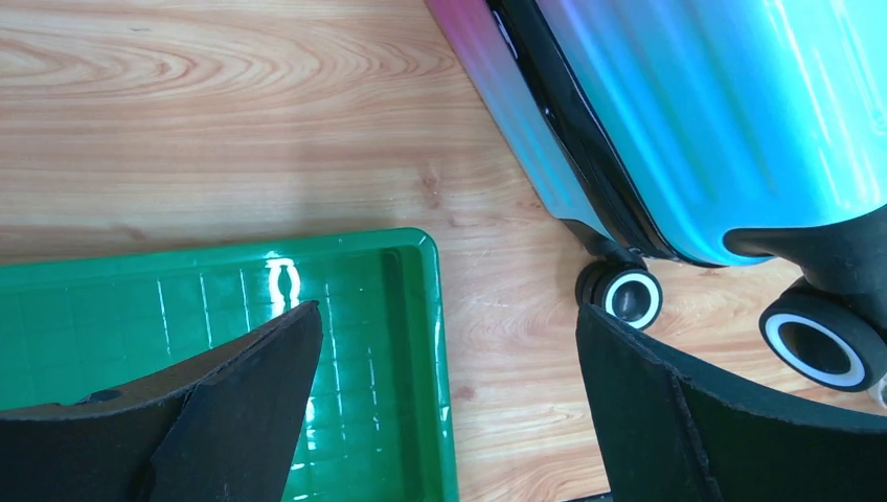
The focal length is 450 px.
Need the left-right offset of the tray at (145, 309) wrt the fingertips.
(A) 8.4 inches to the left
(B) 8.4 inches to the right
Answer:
A
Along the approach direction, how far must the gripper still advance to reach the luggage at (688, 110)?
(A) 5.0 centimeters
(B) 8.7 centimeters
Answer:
B
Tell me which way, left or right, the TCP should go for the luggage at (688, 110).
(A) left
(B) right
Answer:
B
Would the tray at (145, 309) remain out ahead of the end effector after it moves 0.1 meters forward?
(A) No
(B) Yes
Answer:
A
